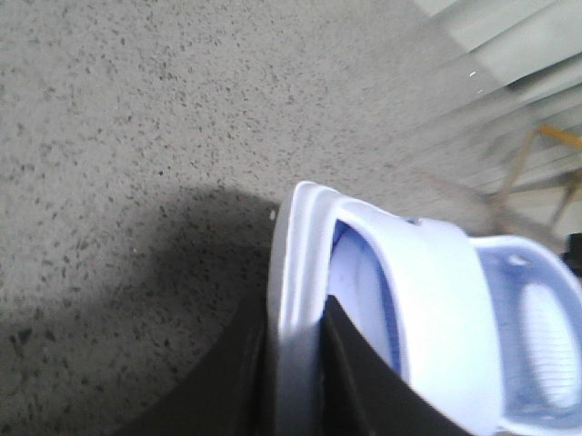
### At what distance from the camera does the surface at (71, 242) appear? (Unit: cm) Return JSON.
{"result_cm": 14.7}

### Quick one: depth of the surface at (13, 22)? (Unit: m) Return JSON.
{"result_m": 0.156}

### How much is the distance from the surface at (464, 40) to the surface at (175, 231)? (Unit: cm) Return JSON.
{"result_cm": 59.1}

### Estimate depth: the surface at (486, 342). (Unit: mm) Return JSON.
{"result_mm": 159}

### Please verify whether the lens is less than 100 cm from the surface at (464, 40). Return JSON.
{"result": true}

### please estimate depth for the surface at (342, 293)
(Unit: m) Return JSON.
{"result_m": 0.153}

